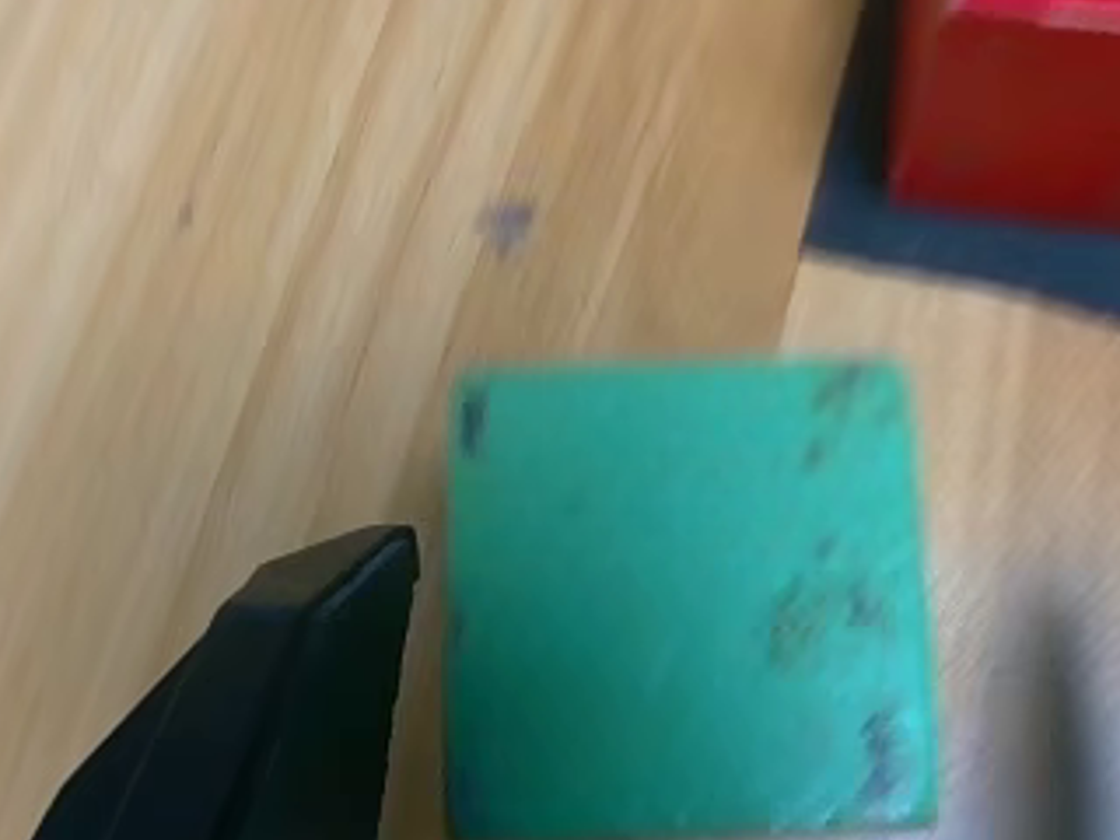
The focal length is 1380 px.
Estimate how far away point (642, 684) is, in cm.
10.7
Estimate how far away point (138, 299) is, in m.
0.159
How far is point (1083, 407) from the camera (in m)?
0.157
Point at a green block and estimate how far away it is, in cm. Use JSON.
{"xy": [687, 547], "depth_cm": 11.0}
